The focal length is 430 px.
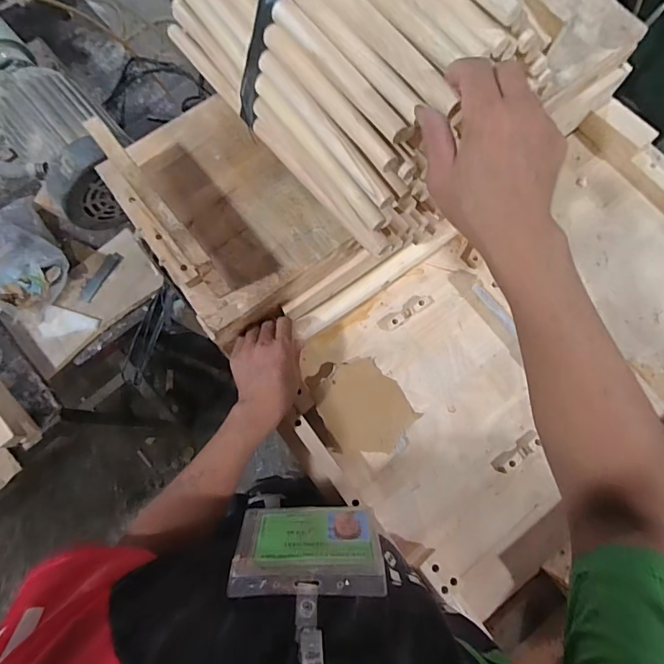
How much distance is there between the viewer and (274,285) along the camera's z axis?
568 millimetres

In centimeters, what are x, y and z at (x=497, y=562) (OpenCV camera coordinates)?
(23.6, 32.8, 61.7)

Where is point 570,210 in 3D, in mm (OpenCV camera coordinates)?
(416, -211, 755)

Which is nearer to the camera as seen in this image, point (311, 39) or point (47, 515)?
point (311, 39)

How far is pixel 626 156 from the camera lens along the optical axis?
744 millimetres

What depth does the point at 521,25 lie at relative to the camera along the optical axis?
393 mm

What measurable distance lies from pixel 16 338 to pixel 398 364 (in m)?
0.700

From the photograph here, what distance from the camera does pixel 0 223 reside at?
83.3 cm

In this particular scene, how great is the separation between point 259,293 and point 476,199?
1.063 ft

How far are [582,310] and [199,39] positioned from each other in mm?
530

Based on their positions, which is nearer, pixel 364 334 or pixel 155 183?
pixel 155 183

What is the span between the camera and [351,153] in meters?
0.420

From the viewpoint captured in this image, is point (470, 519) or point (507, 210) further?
point (470, 519)

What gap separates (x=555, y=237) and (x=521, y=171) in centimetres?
5.4

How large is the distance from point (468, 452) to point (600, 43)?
2.146 ft

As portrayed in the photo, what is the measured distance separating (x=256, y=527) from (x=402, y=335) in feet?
1.423

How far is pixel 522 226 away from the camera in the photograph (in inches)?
12.11

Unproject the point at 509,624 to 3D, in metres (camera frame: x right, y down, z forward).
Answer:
(0.249, 0.410, 0.606)

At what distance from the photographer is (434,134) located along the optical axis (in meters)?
0.346

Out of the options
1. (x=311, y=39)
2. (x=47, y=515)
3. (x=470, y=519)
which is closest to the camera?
(x=311, y=39)

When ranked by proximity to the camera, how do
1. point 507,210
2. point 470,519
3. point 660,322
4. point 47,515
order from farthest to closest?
point 47,515 → point 660,322 → point 470,519 → point 507,210

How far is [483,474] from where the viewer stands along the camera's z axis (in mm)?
647

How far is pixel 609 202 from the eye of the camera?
0.757 meters
